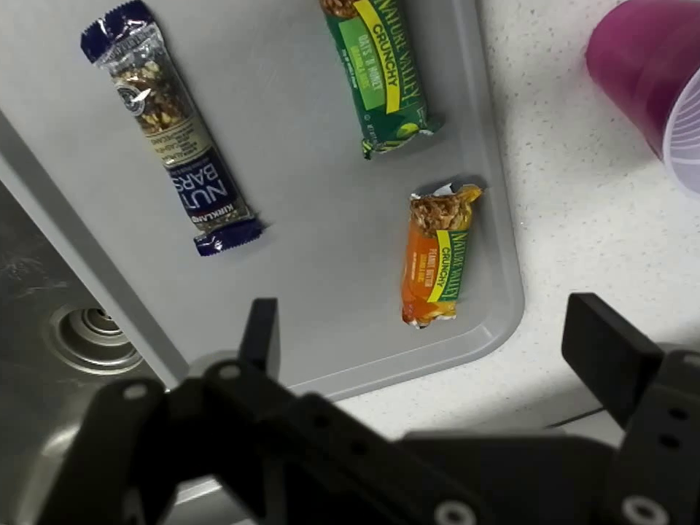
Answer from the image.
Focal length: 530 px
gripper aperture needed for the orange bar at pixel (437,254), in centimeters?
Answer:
Roughly 4.3cm
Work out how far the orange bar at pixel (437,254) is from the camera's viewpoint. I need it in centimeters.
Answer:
Roughly 38.1cm
